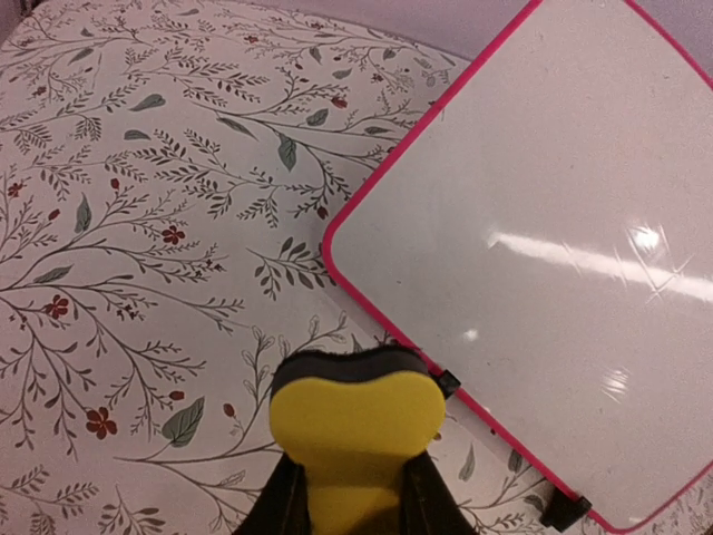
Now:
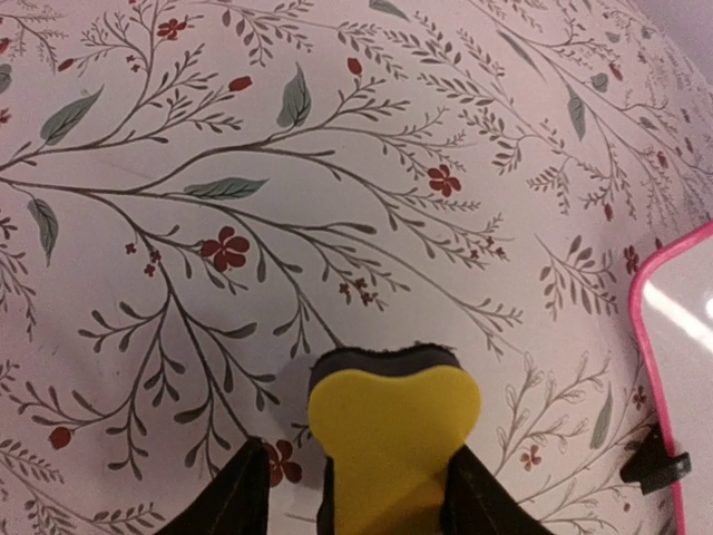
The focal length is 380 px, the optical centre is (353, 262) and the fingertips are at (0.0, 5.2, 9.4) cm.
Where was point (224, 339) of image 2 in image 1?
[63, 354]
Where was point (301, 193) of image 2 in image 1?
[90, 267]
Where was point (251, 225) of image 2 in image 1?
[68, 291]
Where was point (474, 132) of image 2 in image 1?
[193, 197]
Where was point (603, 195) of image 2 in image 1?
[315, 202]
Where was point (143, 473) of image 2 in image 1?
[33, 445]
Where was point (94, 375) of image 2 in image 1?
[2, 391]
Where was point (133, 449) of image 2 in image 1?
[26, 431]
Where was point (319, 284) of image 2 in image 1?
[106, 314]
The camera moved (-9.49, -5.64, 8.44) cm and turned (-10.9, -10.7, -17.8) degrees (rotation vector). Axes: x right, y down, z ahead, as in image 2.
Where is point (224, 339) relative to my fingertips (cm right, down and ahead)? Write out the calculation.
Match in image 1: (63, 354)
Lens distortion: noticeable, but triangulation still works here
Without the rotation = (63, 354) rotated by (10.9, 10.7, 17.8) degrees = (161, 204)
Parallax in y = 204 - 339 = -135 px
Pixels from centre = 204 - 262 = -58 px
Depth = (focal length * move down - pixels from centre * move ahead) / parallax = (380 * (-5.64) - (-58) * 8.44) / (-135) = (-2143.2 - (-489.52)) / (-135) = -1653.68 / (-135) = 12.2 cm
Right of the camera: about -4.4 cm
Down from the camera: about 2.6 cm
Offset = (right, down, depth) - fingertips = (-4.4, 2.6, 12.2) - (0.0, 5.2, 9.4) = (-4.4, -2.6, 2.8) cm
If I closed now, would that point be between the fingertips? no
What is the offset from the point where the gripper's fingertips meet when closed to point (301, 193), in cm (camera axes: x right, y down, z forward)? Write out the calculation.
Match in image 1: (90, 267)
Lens distortion: too large to triangulate
Estimated depth: about 13.6 cm
Right of the camera = (x - centre x) * depth / focal length = (301 - 353) * 13.6 / 380 = -1.9 cm
Down from the camera = (y - centre y) * depth / focal length = (193 - 262) * 13.6 / 380 = -2.5 cm
Offset = (right, down, depth) - fingertips = (-1.9, -2.5, 13.6) - (0.0, 5.2, 9.4) = (-1.9, -7.7, 4.2) cm
If I closed now, would that point be between the fingertips? no
